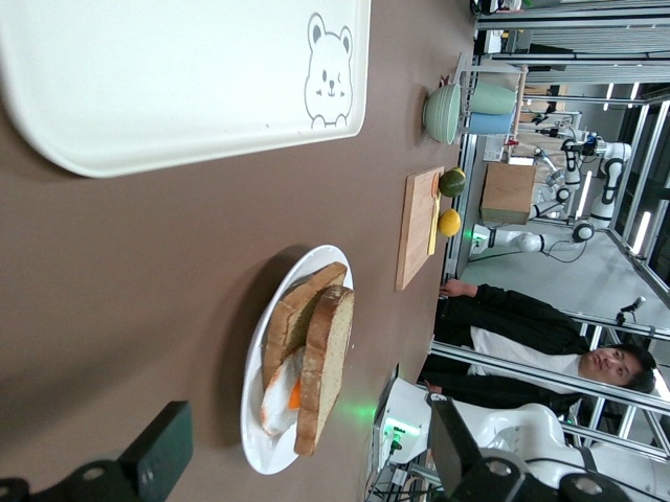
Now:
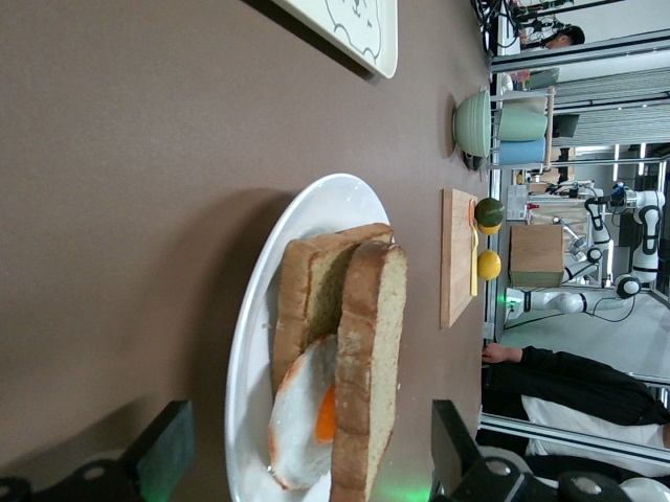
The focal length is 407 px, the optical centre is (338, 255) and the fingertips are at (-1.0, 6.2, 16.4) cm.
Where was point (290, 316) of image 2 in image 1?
[275, 343]
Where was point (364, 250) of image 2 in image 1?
[322, 306]
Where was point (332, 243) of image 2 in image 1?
[302, 299]
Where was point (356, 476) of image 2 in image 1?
[310, 433]
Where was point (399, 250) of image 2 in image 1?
[346, 296]
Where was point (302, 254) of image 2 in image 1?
[283, 315]
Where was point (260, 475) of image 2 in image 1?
[256, 429]
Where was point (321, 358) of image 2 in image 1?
[293, 364]
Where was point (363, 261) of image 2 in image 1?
[320, 316]
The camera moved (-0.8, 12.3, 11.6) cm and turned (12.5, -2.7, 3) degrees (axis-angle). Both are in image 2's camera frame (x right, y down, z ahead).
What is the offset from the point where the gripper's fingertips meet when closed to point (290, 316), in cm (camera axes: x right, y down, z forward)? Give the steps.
Match in image 1: (275, 343)
Lens distortion: small
Corrected for the turn = (275, 343) rotated by (-12.5, 2.7, -3) degrees = (298, 444)
Parallax in y = 444 - 316 = 128 px
Pixels from centre = 444 - 255 = 189 px
Depth = (focal length * move down - pixels from centre * move ahead) / parallax = (407 * 12.3 - 189 * 11.6) / 128 = (5006.1 - 2192.4) / 128 = 2813.7 / 128 = 22.0 cm
Right of the camera = (x - centre x) * depth / focal length = (290 - 338) * 22.0 / 407 = -2.6 cm
Down from the camera = (y - centre y) * depth / focal length = (316 - 255) * 22.0 / 407 = 3.3 cm
From the fingertips = (right, down, depth) - fingertips = (-2.6, 3.3, 22.0) - (-1.0, 6.2, 16.4) = (-1.6, -2.9, 5.6) cm
Between the fingers? no
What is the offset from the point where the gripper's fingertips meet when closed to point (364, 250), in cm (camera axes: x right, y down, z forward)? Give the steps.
Match in image 1: (322, 306)
Lens distortion: small
Corrected for the turn = (322, 306) rotated by (-12.5, 2.7, -3) degrees = (346, 400)
Parallax in y = 400 - 250 = 150 px
Pixels from centre = 400 - 255 = 145 px
Depth = (focal length * move down - pixels from centre * move ahead) / parallax = (407 * 12.3 - 145 * 11.6) / 150 = (5006.1 - 1682) / 150 = 3324.1 / 150 = 22.2 cm
Right of the camera = (x - centre x) * depth / focal length = (364 - 338) * 22.2 / 407 = 1.4 cm
Down from the camera = (y - centre y) * depth / focal length = (250 - 255) * 22.2 / 407 = -0.3 cm
From the fingertips = (right, down, depth) - fingertips = (1.4, -0.3, 22.2) - (-1.0, 6.2, 16.4) = (2.4, -6.5, 5.8) cm
Between the fingers? no
